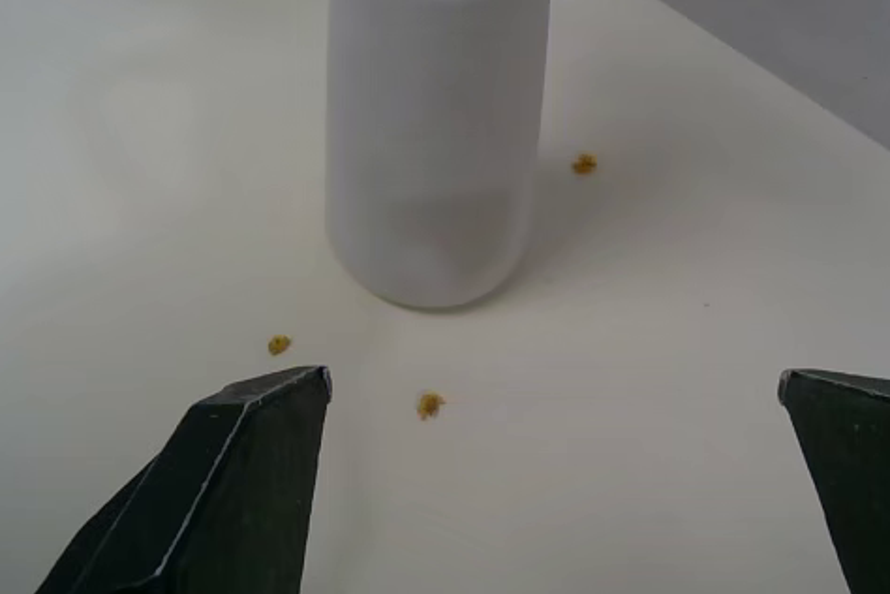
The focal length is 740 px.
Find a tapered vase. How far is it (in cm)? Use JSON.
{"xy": [438, 89], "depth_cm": 21.5}
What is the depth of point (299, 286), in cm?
27.0
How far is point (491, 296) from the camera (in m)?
0.284
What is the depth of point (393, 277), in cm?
26.9
